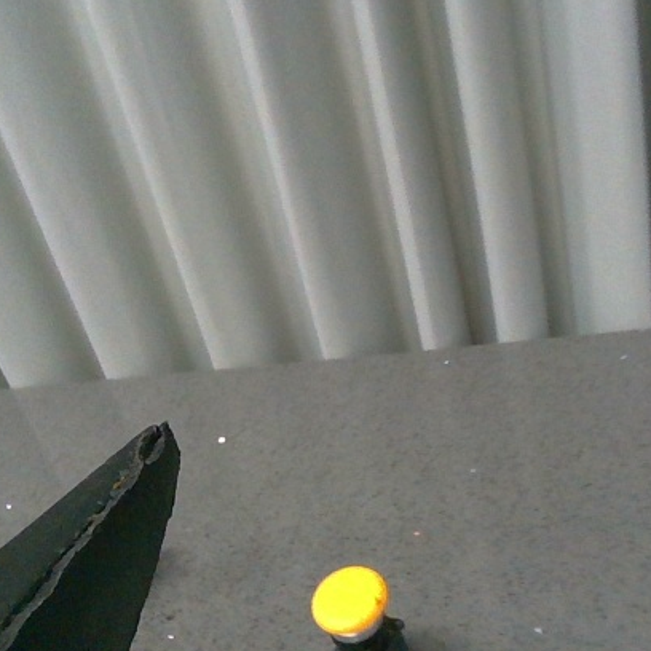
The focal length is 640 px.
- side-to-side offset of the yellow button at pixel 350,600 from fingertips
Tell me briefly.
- Looks like 0.6 in to the left.
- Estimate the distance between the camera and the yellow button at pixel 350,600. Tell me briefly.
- About 12.1 in from the camera.
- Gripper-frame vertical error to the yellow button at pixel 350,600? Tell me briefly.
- I'd say 8.3 in down.
